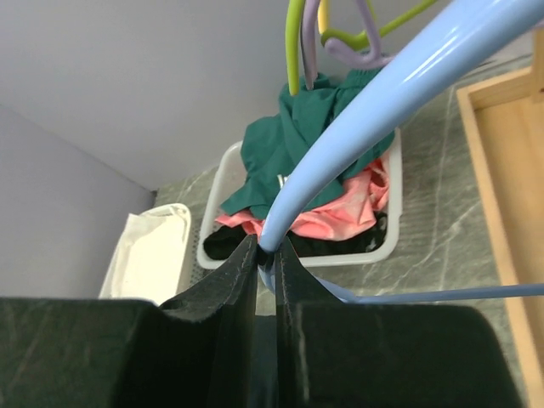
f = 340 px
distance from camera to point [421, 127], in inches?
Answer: 23 in.
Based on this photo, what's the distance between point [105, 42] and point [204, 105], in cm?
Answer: 20 cm.
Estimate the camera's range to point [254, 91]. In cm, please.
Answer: 65 cm.
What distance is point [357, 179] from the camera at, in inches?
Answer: 20 in.
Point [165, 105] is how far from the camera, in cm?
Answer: 69 cm.
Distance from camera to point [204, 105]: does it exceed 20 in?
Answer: Yep.
